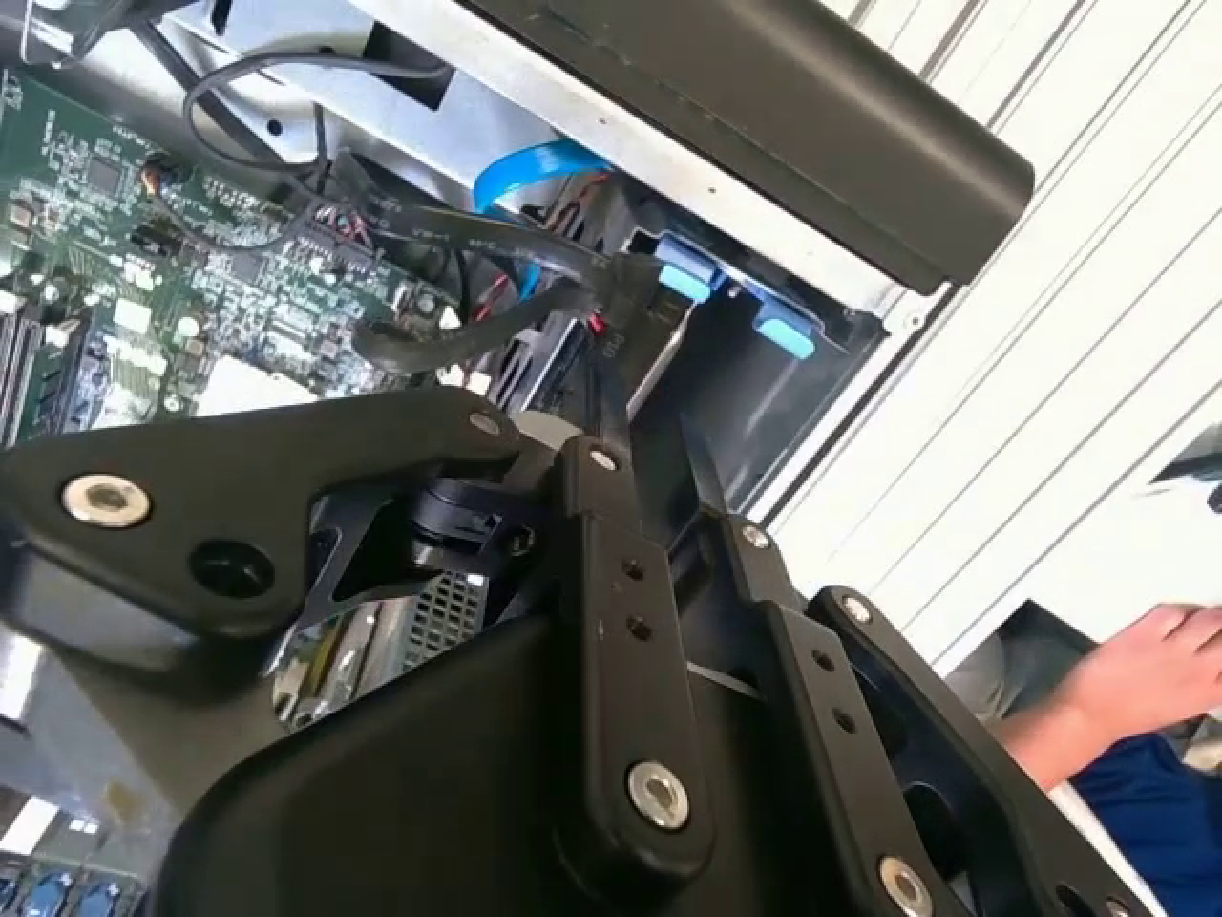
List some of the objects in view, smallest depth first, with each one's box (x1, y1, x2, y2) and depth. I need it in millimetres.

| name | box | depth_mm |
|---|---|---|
| black cable | [370, 204, 611, 288] | 147 |
| blue ribbon cable | [474, 139, 611, 300] | 172 |
| black cable | [183, 52, 449, 174] | 210 |
| green circuit board | [0, 69, 453, 447] | 327 |

